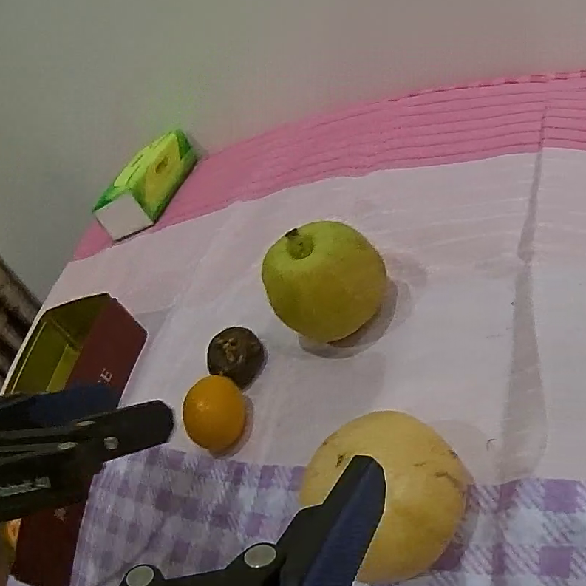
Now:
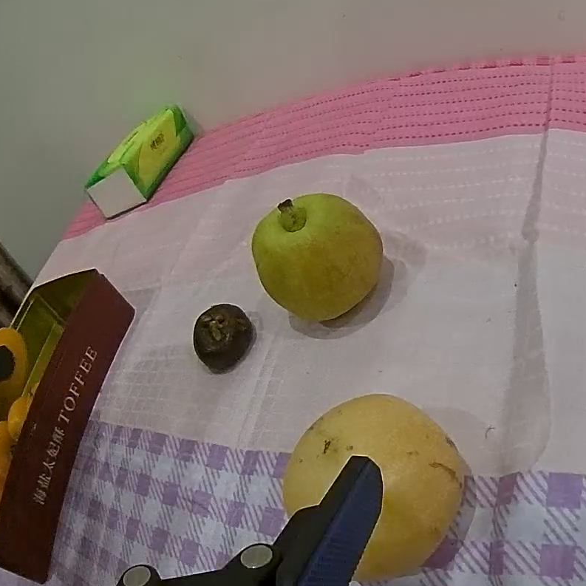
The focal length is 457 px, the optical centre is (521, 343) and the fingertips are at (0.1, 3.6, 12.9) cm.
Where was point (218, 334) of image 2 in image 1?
[231, 356]
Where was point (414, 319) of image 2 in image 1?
[418, 338]
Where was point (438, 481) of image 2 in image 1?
[443, 489]
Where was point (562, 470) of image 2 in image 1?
[558, 477]
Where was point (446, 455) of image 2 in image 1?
[450, 465]
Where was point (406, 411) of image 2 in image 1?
[413, 425]
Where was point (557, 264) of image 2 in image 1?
[553, 282]
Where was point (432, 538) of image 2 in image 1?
[439, 542]
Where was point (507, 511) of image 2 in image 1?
[507, 516]
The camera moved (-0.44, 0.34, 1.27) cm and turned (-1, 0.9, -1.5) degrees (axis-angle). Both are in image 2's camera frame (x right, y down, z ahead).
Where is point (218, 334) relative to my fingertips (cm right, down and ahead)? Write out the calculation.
In image 1: (231, 356)
Lens distortion: too large to triangulate
Depth by eye ≈ 20.8 cm
Right of the camera ≈ -16.4 cm
Down from the camera ≈ -0.5 cm
Offset = (right, down, depth) − fingertips = (-16.4, -0.5, 20.8) − (0.1, 3.6, 12.9) = (-16.5, -4.1, 7.9) cm
Between the fingers? no
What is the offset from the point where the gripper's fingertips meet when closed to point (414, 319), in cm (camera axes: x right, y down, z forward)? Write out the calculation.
In image 1: (418, 338)
Lens distortion: small
Corrected for the turn = (418, 338) rotated by (1, -0.9, 1.5) degrees = (411, 327)
Parallax in y = 327 − 319 = 8 px, too small to triangulate
Depth by eye ≈ 22.0 cm
Right of the camera ≈ -5.3 cm
Down from the camera ≈ -1.2 cm
Offset = (right, down, depth) − fingertips = (-5.3, -1.2, 22.0) − (0.1, 3.6, 12.9) = (-5.4, -4.8, 9.1) cm
Between the fingers? no
